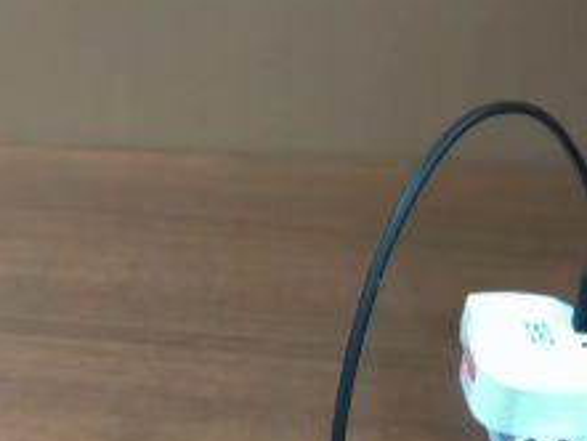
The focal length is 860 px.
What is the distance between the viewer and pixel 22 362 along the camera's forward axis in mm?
400

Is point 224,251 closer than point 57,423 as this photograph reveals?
No

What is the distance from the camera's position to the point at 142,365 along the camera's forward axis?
1.333 feet

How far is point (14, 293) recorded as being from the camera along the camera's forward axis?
450 mm

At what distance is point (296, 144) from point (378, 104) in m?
0.065

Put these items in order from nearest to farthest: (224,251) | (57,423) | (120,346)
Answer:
(57,423)
(120,346)
(224,251)

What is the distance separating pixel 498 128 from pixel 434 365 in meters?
0.259

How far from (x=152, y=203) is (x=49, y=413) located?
204 millimetres

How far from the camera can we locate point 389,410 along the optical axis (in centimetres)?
39.7

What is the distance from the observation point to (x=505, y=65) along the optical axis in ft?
2.010

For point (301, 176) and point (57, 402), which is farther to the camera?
point (301, 176)

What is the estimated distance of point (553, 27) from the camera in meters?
0.601

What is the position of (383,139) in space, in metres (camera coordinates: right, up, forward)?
(0.062, 0.059, 0.636)

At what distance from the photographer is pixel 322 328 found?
0.445 m

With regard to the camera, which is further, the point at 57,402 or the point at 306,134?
the point at 306,134

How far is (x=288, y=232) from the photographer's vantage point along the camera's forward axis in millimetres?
533

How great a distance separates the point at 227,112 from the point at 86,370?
0.270 metres

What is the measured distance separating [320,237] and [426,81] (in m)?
0.157

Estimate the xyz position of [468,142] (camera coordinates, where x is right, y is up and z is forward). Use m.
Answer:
(0.122, 0.057, 0.640)

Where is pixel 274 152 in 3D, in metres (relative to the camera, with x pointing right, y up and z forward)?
(-0.015, 0.050, 0.631)

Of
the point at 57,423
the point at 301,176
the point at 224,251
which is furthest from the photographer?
the point at 301,176

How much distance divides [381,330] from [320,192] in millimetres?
151

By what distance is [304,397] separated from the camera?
39.8 centimetres
